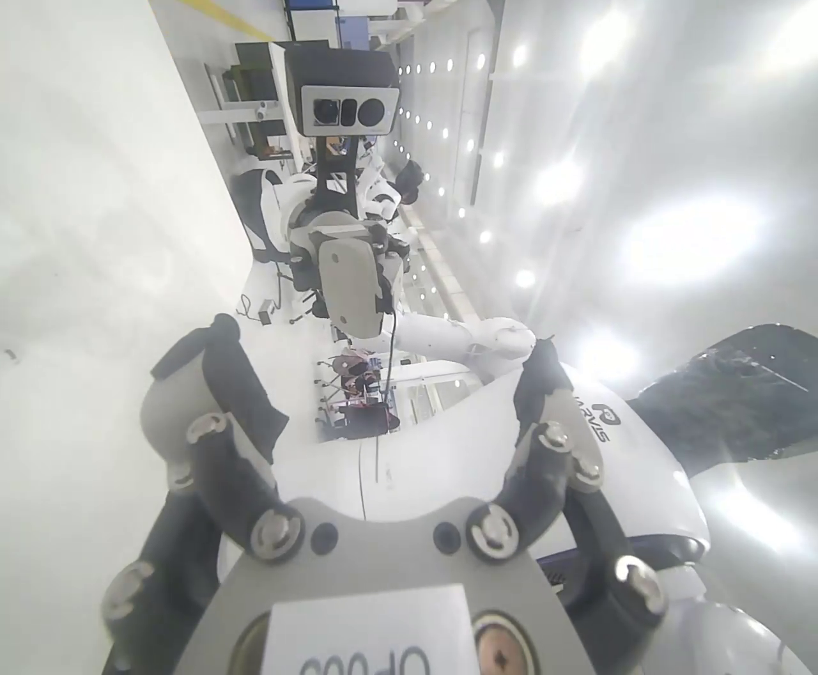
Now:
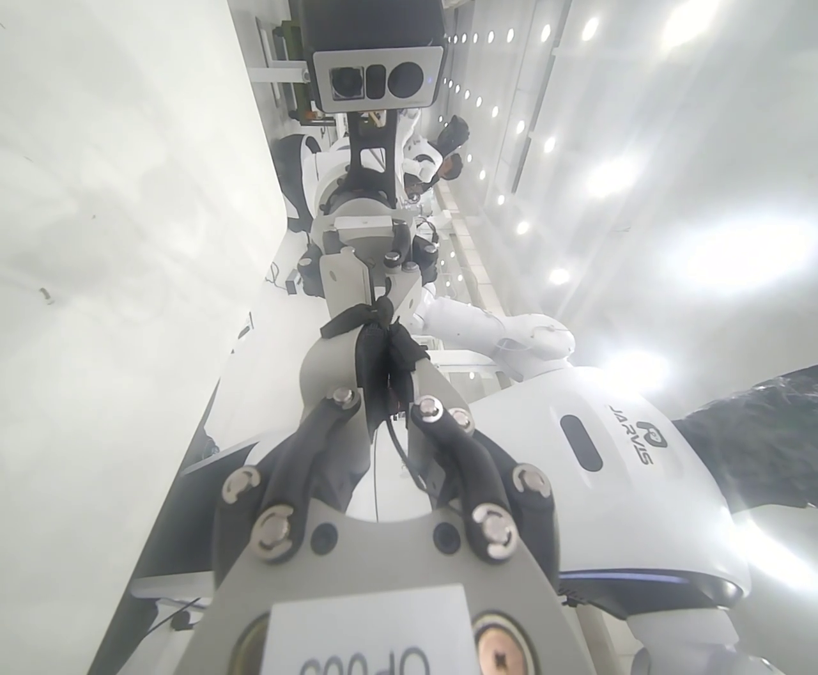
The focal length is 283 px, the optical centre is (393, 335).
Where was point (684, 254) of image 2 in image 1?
[632, 247]
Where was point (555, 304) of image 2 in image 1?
[526, 305]
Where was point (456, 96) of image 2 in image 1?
[408, 122]
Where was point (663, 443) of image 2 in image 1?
[617, 421]
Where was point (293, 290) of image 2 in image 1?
[267, 320]
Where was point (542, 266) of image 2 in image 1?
[508, 270]
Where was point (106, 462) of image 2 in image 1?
[79, 511]
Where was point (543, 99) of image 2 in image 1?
[488, 119]
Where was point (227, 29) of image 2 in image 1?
[177, 82]
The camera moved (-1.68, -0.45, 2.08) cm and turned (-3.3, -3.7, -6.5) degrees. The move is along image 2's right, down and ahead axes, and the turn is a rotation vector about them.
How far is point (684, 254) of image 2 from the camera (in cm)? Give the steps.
Match in image 1: (632, 247)
Lens distortion: small
Without the rotation = (632, 247) rotated by (3.3, 3.7, 6.5) degrees = (680, 254)
Shift in x = 680 - 684 = -4 px, too small to triangulate
Depth: about 299.1 cm
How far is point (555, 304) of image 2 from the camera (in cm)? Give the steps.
Match in image 1: (526, 305)
Lens distortion: small
Without the rotation = (526, 305) rotated by (3.3, 3.7, 6.5) degrees = (554, 304)
Shift in x = 554 - 555 = -1 px, too small to triangulate
Depth: about 478.3 cm
